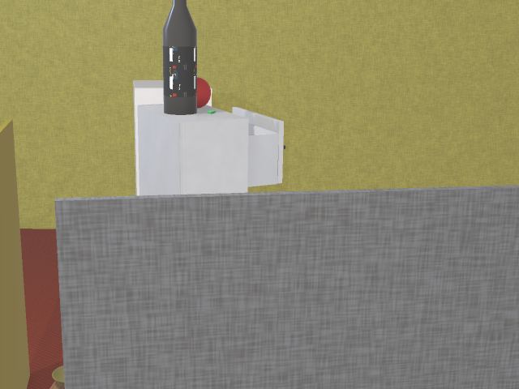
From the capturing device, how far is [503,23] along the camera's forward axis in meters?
5.127

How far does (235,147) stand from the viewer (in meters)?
1.579

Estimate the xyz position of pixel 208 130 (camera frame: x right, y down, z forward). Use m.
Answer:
(-0.110, -0.136, 1.539)

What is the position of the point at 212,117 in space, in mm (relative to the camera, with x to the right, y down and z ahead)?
(-102, -168, 1579)

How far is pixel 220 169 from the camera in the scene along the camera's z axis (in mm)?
1574

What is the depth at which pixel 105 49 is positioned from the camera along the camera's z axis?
509.5cm

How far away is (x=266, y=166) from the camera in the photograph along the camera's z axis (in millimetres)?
1647

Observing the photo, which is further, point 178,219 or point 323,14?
point 323,14

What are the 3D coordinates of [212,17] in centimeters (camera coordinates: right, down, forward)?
(-33.4, -124.6, 505.9)

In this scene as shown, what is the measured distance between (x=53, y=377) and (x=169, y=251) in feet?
1.983

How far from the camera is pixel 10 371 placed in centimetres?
275.4

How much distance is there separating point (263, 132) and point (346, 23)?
11.871ft

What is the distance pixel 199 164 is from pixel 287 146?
12.424 feet

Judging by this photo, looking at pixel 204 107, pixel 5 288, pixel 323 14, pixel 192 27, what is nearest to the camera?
pixel 192 27

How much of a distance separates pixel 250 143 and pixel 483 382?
0.718m

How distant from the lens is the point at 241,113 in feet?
5.929

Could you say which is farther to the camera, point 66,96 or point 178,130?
point 66,96

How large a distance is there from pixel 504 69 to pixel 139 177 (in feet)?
13.432

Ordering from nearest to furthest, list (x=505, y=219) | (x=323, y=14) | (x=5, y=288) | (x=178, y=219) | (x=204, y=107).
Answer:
(x=178, y=219)
(x=505, y=219)
(x=204, y=107)
(x=5, y=288)
(x=323, y=14)

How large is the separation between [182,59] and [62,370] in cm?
81.1

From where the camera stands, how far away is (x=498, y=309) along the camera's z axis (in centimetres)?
148.3

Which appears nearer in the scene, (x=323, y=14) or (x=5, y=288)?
(x=5, y=288)

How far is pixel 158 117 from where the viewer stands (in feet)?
5.303
